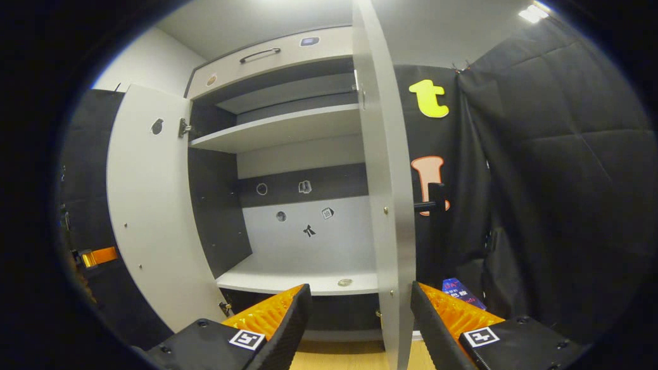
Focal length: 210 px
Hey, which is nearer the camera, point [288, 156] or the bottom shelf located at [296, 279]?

the bottom shelf located at [296, 279]

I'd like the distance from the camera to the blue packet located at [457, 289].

52.4 centimetres

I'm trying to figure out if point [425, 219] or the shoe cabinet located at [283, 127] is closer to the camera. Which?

the shoe cabinet located at [283, 127]

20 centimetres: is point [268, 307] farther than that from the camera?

nope

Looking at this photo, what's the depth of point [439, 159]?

88.5 centimetres

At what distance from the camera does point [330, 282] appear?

46.4 centimetres

